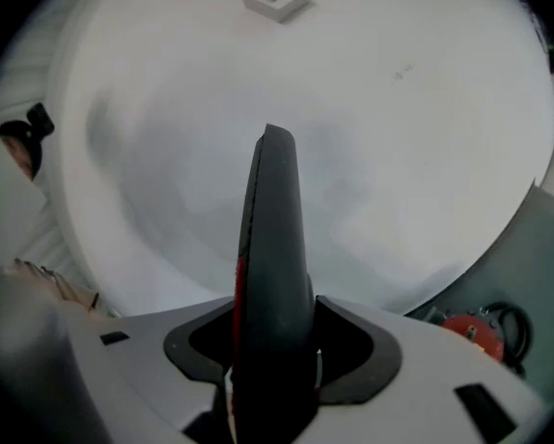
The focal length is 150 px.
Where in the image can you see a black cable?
(527, 335)

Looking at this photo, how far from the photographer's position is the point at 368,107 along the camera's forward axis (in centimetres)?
20.5

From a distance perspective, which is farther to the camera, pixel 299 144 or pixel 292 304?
pixel 299 144

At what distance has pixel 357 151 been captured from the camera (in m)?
0.250

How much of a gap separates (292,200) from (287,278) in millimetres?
60

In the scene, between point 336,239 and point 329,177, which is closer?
point 329,177

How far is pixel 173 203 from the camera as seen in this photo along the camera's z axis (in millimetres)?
343

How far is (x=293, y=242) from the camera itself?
0.328ft

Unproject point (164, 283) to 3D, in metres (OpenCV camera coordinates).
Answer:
(-0.522, 0.277, 0.552)

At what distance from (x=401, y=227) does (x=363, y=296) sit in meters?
0.329

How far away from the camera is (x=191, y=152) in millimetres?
277

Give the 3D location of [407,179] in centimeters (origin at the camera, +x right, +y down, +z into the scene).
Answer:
(30.1, -10.3, 26.0)

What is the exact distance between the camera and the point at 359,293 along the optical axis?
47.7 centimetres

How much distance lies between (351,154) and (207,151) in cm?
29.2

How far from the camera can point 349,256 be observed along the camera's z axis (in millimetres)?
386

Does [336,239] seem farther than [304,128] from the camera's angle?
Yes

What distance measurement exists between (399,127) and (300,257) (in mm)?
336

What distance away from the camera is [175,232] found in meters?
0.391
